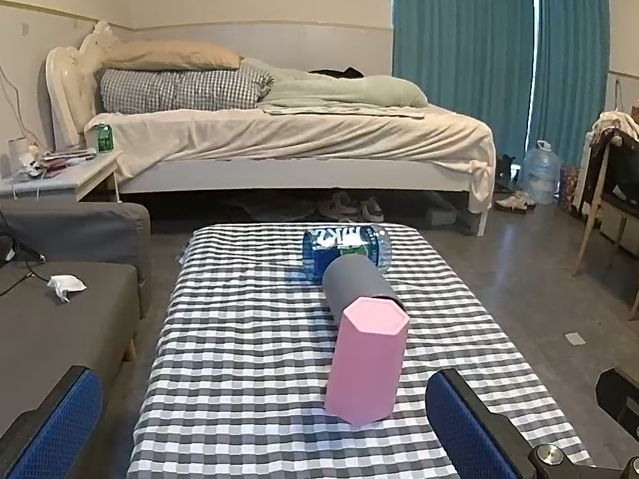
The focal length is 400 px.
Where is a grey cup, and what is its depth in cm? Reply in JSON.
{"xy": [358, 286], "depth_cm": 39.0}
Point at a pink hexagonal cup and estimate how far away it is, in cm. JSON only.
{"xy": [366, 361], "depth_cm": 28.6}
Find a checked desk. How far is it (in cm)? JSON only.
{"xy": [278, 461], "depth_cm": 27.8}
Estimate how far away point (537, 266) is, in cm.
159.9
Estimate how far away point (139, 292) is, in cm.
104.4
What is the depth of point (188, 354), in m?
0.388
